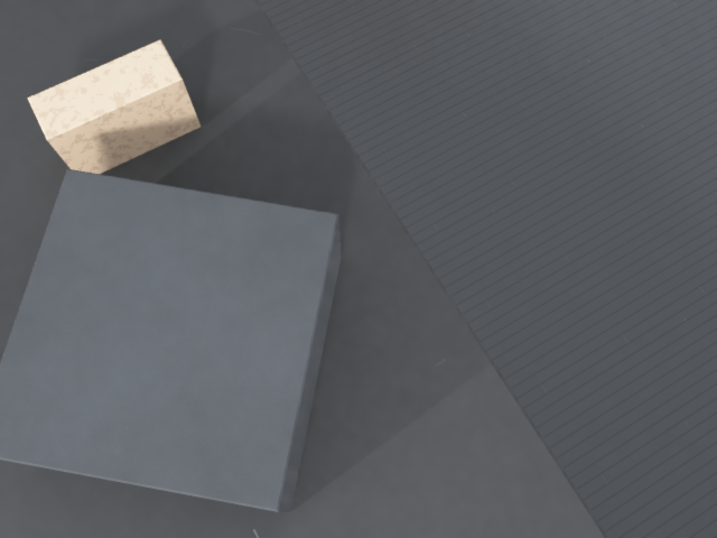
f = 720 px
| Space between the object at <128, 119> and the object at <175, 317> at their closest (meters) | 0.027 |
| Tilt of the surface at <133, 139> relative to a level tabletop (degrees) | 90 |
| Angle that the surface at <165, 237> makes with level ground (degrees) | 0 |
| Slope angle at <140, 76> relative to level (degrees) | 0 |
